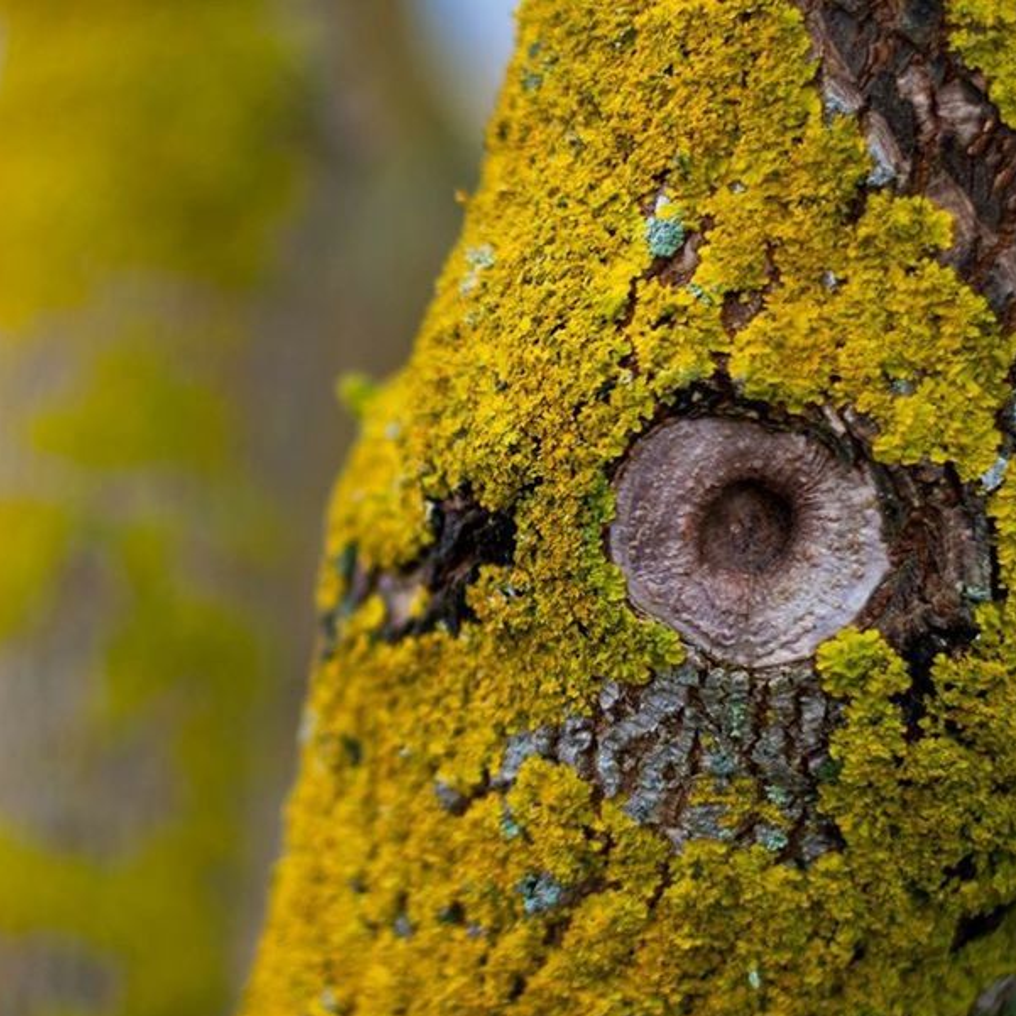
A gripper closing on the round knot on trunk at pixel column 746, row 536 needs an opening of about 3.9 centimeters.
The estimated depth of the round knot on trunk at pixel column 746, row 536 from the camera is 31.2 centimeters.
